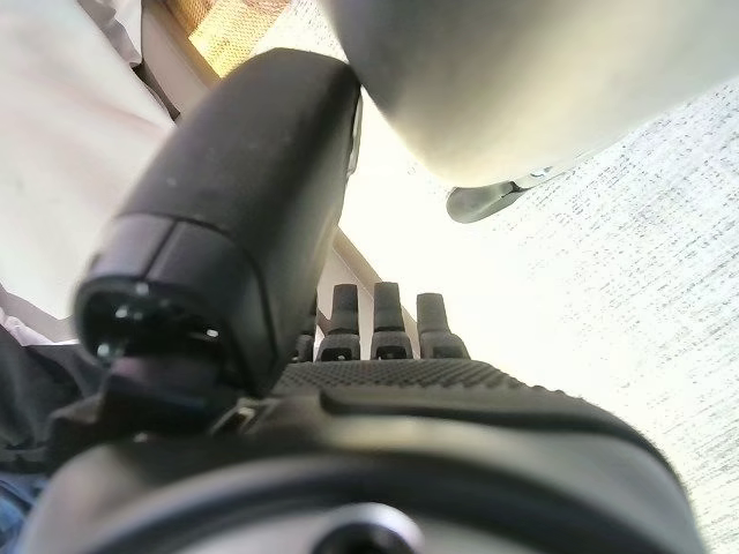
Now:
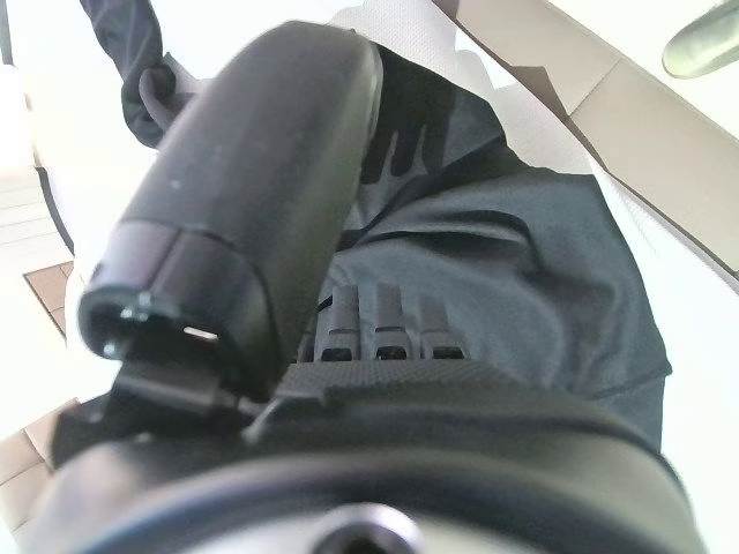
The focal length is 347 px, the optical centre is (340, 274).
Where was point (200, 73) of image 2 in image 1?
[19, 259]
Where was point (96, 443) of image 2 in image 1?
on the gripper
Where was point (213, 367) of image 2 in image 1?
on the gripper
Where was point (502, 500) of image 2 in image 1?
on the gripper
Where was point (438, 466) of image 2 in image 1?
on the gripper
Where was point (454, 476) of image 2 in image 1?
on the gripper
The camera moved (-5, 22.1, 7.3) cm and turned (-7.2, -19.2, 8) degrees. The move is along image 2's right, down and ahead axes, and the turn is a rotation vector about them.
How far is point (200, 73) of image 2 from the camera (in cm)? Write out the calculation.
In image 1: (19, 259)
Lens distortion: small
Without the rotation = (19, 259) rotated by (7.2, 19.2, -8) degrees = (185, 251)
Shift in y = 251 − 73 = 178 px
Pixels from centre = 251 − 274 = -23 px
Depth = (focal length × move down − pixels from centre × move ahead) ÷ shift = (347 × 22.1 − (-23) × 7.3) ÷ 178 = (7668.7 − (-167.9)) ÷ 178 = 7836.6 ÷ 178 = 44.0 cm
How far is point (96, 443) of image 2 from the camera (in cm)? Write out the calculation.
In image 1: it moves with the camera, so can't triangulate
Estimated depth ≈ 5.5 cm
